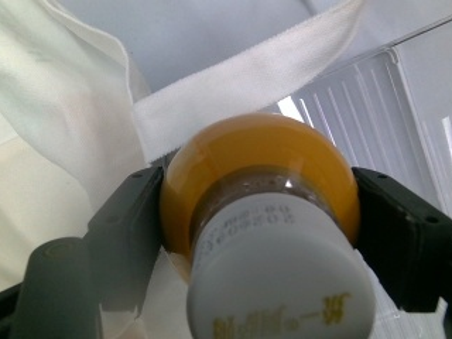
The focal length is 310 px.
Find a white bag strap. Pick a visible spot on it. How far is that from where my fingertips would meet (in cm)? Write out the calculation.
Where the fingertips would meet: pixel (252, 187), depth ≈ 11.2 cm
White bag strap: pixel (247, 85), depth ≈ 12.2 cm
Ahead = object depth - fingertip depth = 12.2 - 11.2 = 1.0 cm
Right of the fingertips ≈ -0.1 cm
Down from the fingertips ≈ -4.0 cm
Straight-line distance = sqrt(ahead^2 + right^2 + down^2) = sqrt(1.0^2 + (-0.1)^2 + (-4.0)^2) = 4.1 cm
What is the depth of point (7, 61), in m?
0.138
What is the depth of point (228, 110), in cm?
12.2
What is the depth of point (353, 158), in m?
0.218
